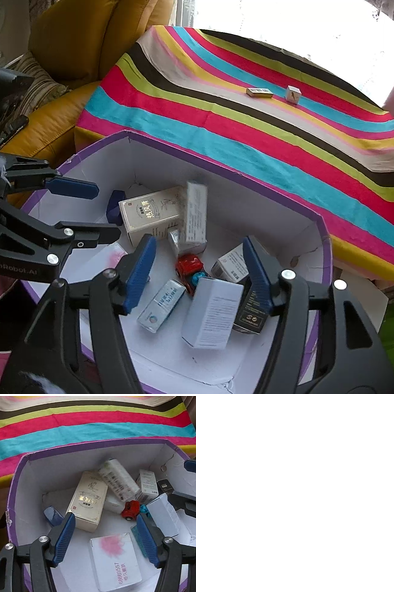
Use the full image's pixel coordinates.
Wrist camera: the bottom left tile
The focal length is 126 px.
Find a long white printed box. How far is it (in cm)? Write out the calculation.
Pixel: (117, 481)
Endpoints: (110, 489), (128, 473)
Span in pixels = √((128 - 110)² + (489 - 473)²) = 24 px
Actual span ≈ 4.3 cm
Distance = focal length · actual span / span in pixels = 126 · 4.3 / 24 = 22.6 cm
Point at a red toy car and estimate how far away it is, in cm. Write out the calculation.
Pixel: (130, 509)
Endpoints: (127, 519), (135, 500)
Span in pixels = √((135 - 127)² + (519 - 500)²) = 21 px
Actual span ≈ 4.1 cm
Distance = focal length · actual span / span in pixels = 126 · 4.1 / 21 = 24.6 cm
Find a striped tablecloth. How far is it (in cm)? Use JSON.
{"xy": [77, 426], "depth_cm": 25.3}
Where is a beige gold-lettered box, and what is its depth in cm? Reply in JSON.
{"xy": [89, 501], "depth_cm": 18.8}
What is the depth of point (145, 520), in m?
0.097
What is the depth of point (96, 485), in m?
0.204
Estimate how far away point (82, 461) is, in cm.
20.4
